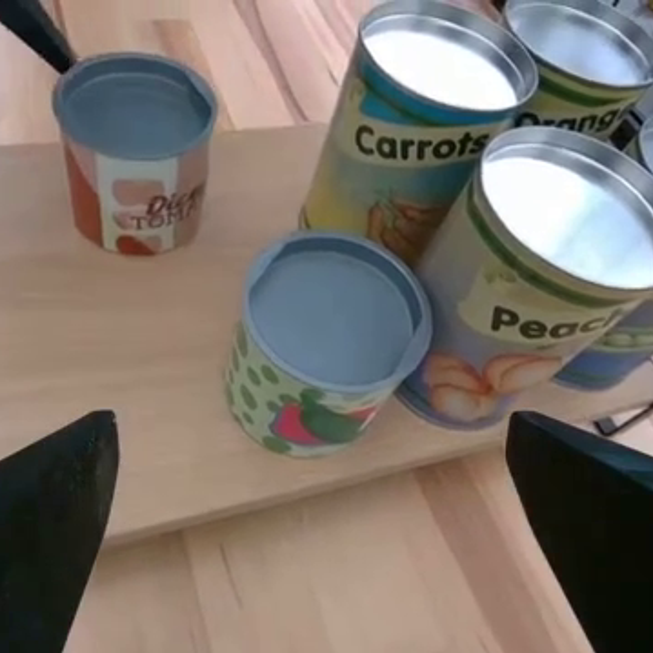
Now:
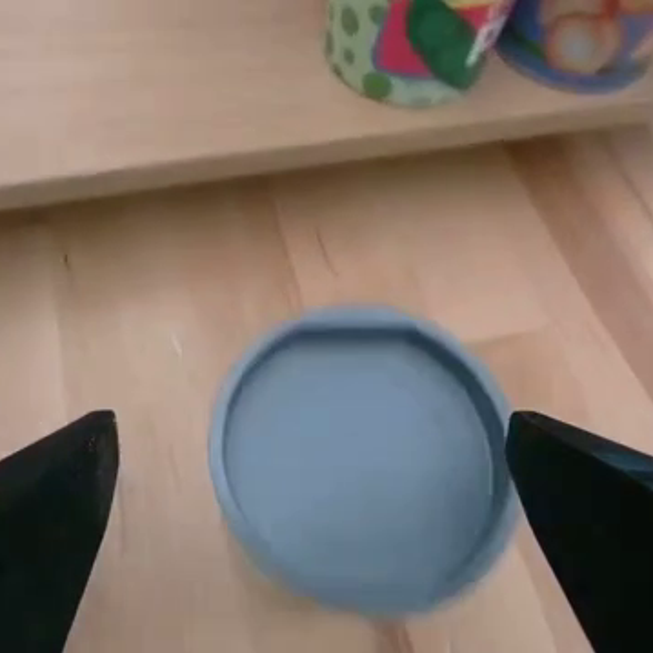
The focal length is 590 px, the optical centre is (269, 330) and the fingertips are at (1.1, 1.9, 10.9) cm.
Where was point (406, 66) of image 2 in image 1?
[302, 438]
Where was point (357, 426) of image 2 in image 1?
out of view
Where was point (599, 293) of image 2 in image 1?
[489, 599]
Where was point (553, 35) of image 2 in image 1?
[436, 393]
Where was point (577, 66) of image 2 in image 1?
[458, 416]
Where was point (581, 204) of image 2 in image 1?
[474, 500]
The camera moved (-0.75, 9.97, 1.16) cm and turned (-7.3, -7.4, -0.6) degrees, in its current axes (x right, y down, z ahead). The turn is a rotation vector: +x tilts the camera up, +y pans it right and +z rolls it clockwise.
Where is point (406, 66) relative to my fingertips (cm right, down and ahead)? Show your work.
Match in image 1: (302, 438)
Lens distortion: small
With the camera's turn undone = (302, 438) rotated by (7.3, 7.4, 0.6) degrees = (378, 363)
Parallax in y = 363 - 66 = 297 px
Pixels from centre = 363 - 330 = 33 px
Depth = (focal length × move down - pixels from centre × move ahead) / parallax = (590 × 9.97 - 33 × 1.16) / 297 = (5882.3 - 38.28) / 297 = 5844.02 / 297 = 19.7 cm
Right of the camera = (x - centre x) × depth / focal length = (406 - 269) × 19.7 / 590 = 4.6 cm
Down from the camera = (y - centre y) × depth / focal length = (66 - 330) × 19.7 / 590 = -8.8 cm
From the fingertips = (right, down, depth) - fingertips = (4.6, -8.8, 19.7) - (1.1, 1.9, 10.9) = (3.5, -10.7, 8.8) cm
Between the fingers? no
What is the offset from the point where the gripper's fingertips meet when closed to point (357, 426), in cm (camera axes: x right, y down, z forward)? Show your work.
Match in image 1: out of view, so can't triangulate
Depth ≈ 16.6 cm
Right of the camera = (x - centre x) × depth / focal length = (357 - 269) × 16.6 / 590 = 2.5 cm
Down from the camera = (y - centre y) × depth / focal length = (426 - 330) × 16.6 / 590 = 2.7 cm
From the fingertips = (right, down, depth) - fingertips = (2.5, 2.7, 16.6) - (1.1, 1.9, 10.9) = (1.4, 0.8, 5.7) cm
Between the fingers? no
